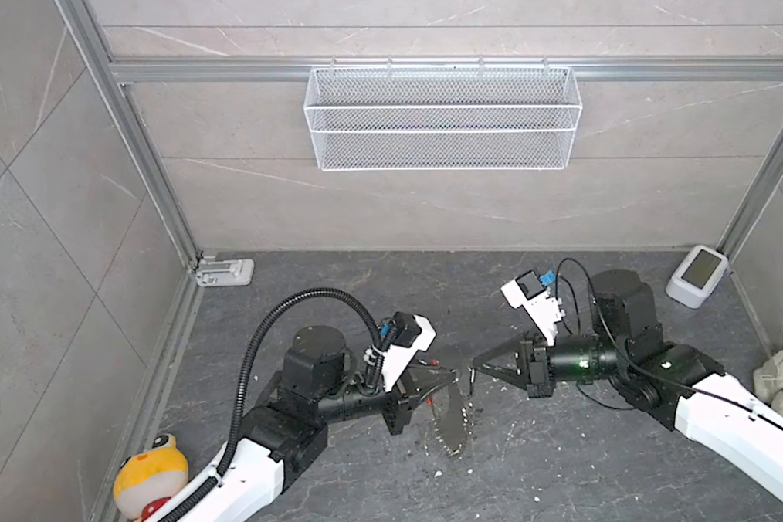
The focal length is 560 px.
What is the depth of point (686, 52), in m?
0.936
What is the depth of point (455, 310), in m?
1.135
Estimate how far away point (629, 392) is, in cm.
60.1
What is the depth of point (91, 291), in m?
0.928
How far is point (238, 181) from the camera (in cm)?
112.4
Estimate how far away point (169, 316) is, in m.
1.193
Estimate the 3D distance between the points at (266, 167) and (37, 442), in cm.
59.9
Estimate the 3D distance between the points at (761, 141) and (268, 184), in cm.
95.8
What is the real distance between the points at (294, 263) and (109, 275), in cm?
35.3
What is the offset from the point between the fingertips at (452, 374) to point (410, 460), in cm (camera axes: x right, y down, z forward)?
-6.3, 16.7, 19.1
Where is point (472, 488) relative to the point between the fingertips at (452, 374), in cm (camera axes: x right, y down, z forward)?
3.7, 20.3, 16.1
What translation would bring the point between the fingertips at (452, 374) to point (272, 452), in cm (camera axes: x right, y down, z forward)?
-18.4, 5.4, -17.9
